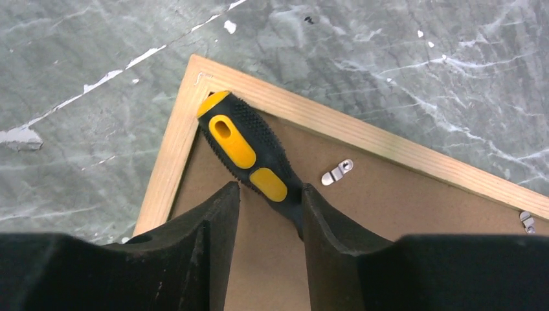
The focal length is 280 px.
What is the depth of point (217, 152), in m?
0.138
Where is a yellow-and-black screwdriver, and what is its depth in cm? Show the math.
Location: (239, 134)
Edge pixels: (240, 181), (279, 142)
Span in pixels = √((279 − 240)² + (181 − 142)²) = 55 px
Physical span ≈ 2.7 cm
Depth = focal length × physical span / span in pixels = 280 × 2.7 / 55 = 13.7 cm
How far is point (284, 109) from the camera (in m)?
0.155
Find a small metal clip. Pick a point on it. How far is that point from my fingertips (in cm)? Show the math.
Where the fingertips would meet: at (268, 189), depth ≈ 14.9 cm
Small metal clip: at (332, 176), depth ≈ 17.3 cm
Ahead = object depth − fingertip depth = 17.3 − 14.9 = 2.4 cm
Right of the fingertips ≈ 3.8 cm
Down from the fingertips ≈ -0.5 cm
Straight-line distance = √(ahead² + right² + down²) = √(2.4² + 3.8² + (-0.5)²) = 4.5 cm
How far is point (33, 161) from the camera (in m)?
0.152
